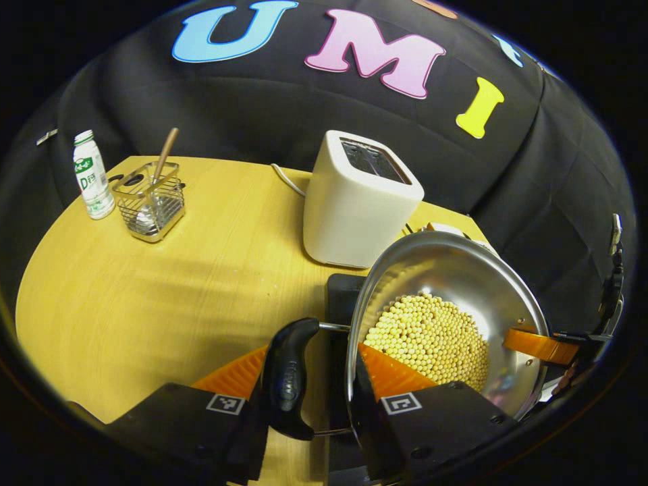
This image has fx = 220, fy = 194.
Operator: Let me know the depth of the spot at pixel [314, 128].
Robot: 21 inches
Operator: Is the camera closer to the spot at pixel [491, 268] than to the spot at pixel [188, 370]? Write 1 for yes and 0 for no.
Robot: 0
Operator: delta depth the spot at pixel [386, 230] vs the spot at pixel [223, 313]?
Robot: 2 inches
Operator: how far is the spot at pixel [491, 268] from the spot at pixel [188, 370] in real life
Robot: 14 inches
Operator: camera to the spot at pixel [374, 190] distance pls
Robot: 8 inches
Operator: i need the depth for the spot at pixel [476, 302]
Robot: 9 inches
